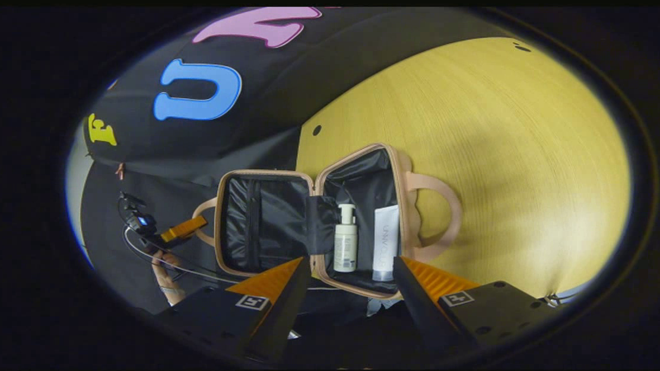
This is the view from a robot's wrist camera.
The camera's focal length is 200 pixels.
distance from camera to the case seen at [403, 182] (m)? 0.265 m
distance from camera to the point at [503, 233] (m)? 0.164 m
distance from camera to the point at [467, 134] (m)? 0.242 m
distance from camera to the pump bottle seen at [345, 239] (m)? 0.367 m
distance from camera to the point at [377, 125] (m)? 0.432 m
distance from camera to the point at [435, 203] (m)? 0.269 m
